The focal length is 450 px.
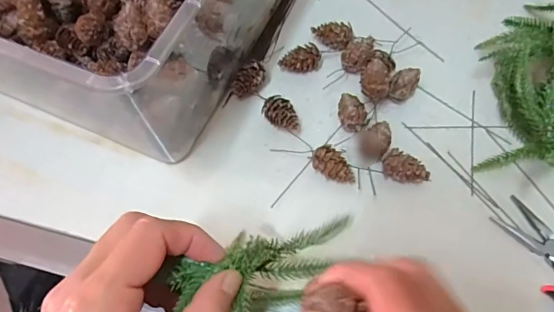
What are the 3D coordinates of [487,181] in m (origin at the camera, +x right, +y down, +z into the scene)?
(0.165, 0.020, 0.352)

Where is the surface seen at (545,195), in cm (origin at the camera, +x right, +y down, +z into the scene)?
(21.0, 3.1, 34.8)

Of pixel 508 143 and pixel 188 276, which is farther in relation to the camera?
pixel 508 143

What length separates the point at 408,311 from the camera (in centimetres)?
17.2

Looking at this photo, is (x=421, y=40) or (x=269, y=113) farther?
(x=421, y=40)

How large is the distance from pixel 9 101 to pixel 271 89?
22.7 centimetres

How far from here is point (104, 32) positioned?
34.0 centimetres

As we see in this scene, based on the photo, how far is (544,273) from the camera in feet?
1.032

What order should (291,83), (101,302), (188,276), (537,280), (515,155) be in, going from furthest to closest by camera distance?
(291,83) → (515,155) → (537,280) → (188,276) → (101,302)

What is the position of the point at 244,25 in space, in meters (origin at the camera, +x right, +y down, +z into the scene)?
(-0.027, -0.108, 0.377)

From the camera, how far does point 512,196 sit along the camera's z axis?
34.3 cm

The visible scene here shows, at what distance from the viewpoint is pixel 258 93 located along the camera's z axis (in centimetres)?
39.6

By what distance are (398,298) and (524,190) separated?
0.227 metres

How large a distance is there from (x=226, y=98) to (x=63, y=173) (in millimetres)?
148

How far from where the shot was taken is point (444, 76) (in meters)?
0.401

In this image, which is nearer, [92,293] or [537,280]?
[92,293]

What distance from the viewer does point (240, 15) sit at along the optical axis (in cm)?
36.3

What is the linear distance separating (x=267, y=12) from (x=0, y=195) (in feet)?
0.899

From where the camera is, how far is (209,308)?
21.2cm

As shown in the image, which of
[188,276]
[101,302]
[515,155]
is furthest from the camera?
[515,155]

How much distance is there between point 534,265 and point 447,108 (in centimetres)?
14.1

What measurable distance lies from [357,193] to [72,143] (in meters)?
0.241

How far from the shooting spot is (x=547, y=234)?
32.6 centimetres
